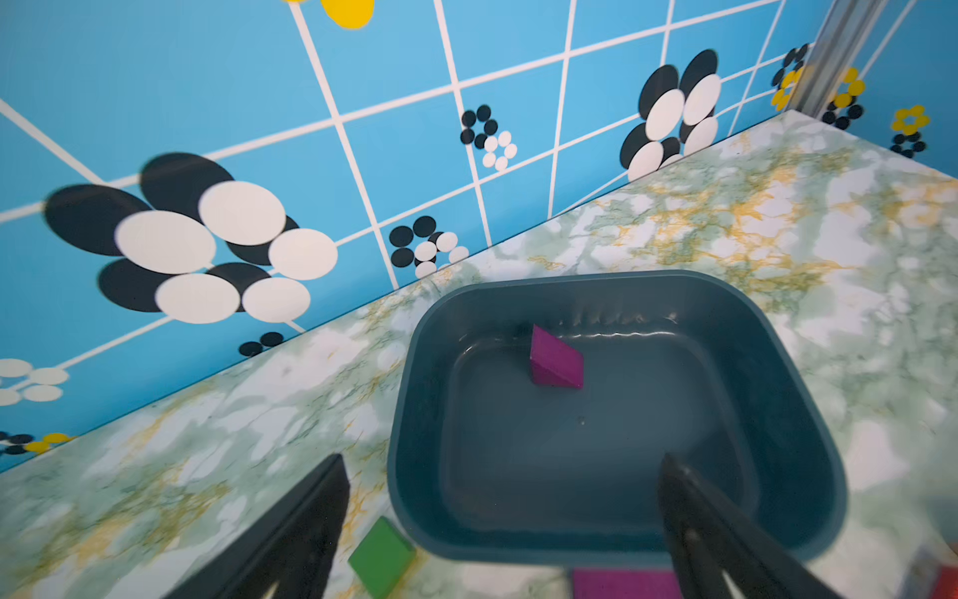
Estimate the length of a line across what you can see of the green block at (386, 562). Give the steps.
Real size ≈ 3.5 cm
Opposite edges: (359, 543), (404, 575)
Size in pixels = sqrt((404 - 359)^2 + (575 - 543)^2) = 55 px
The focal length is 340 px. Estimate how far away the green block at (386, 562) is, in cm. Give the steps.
Depth = focal length * real size / size in pixels = 340 * 3.5 / 55 = 21.6 cm
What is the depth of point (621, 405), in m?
0.260
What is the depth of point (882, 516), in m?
0.205
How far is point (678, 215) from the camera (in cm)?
37.7
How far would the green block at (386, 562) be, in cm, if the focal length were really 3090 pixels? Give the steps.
Depth = focal length * real size / size in pixels = 3090 * 3.5 / 55 = 196.6 cm
